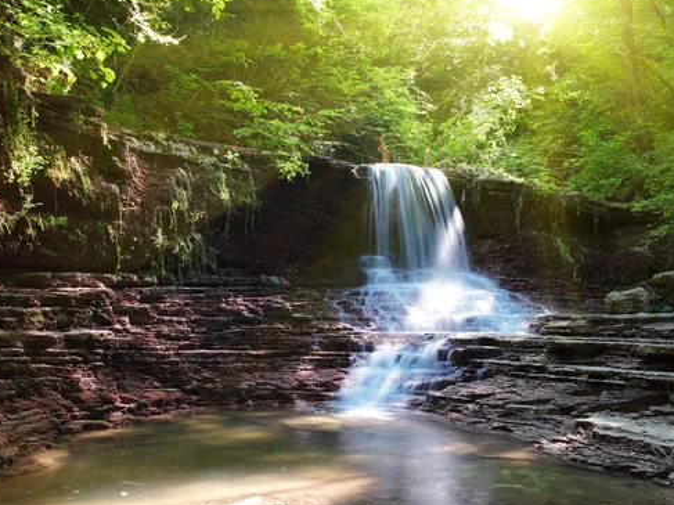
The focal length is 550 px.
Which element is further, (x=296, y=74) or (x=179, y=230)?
(x=296, y=74)

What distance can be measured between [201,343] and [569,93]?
54.7 feet

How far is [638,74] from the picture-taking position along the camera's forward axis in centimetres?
1908

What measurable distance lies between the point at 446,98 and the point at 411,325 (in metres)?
13.0

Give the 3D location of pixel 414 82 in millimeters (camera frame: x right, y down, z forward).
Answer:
(2976, -6547, 21299)

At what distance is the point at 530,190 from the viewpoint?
16.3 meters

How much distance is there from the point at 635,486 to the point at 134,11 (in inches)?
419

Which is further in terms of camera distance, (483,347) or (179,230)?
(179,230)

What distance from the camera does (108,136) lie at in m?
10.0

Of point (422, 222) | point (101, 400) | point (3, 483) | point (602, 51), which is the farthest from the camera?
point (602, 51)

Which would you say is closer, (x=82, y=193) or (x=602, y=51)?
(x=82, y=193)

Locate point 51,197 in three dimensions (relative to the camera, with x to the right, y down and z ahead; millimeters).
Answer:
(-4819, -936, 9286)

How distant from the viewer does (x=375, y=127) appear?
17381 mm

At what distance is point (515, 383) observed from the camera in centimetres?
791

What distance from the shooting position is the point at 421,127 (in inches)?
719

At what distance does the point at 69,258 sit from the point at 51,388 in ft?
9.87

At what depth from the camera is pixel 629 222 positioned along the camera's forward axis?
1656 cm

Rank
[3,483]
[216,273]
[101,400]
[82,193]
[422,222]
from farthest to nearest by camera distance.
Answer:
[422,222] → [216,273] → [82,193] → [101,400] → [3,483]

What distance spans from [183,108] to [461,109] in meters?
10.9

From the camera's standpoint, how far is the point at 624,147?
17.8 metres

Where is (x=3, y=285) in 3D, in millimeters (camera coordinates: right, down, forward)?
(-4924, 490, 8115)

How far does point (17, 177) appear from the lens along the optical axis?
8.58 meters

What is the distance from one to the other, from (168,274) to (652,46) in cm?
1751
